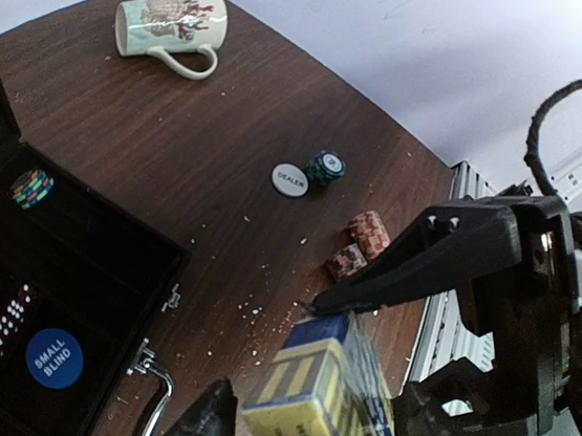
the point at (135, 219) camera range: 28.6 cm
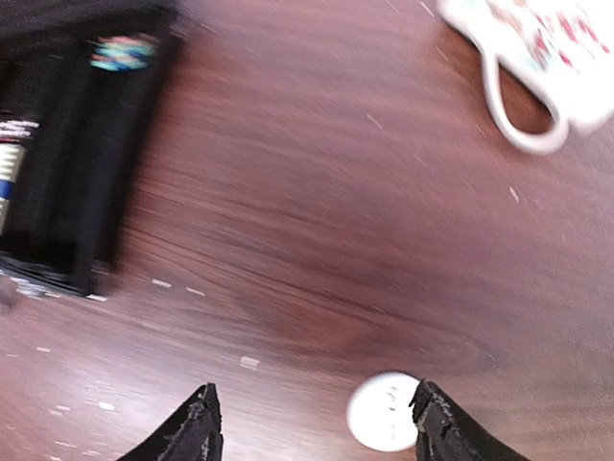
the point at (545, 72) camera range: 16.2 cm
